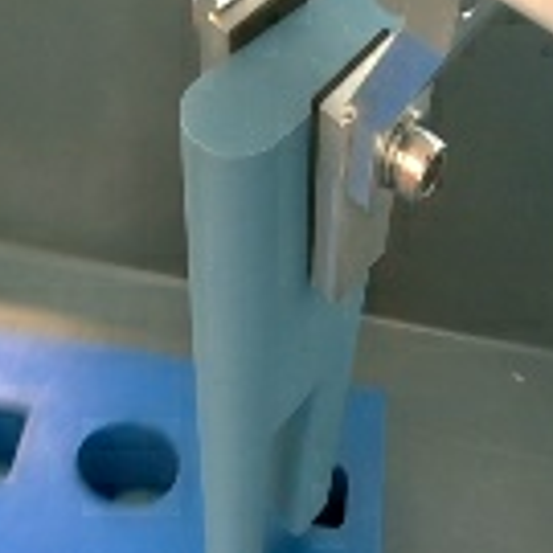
How much more depth does point (6, 38) have than point (96, 378)? No need to be exact. Tell me briefly.
=> Approximately 0.05 m.
Please compute the straight-line distance between point (108, 108) and point (149, 2). No need to be exact. Tell me briefly.
=> Approximately 0.05 m.
distance camera point (149, 2)
No need to be exact. Tell me briefly.
=> Depth: 0.33 m.
Please report the distance between the lens and point (305, 96). No need to be exact. Tell me briefly.
=> Somewhere near 0.12 m.
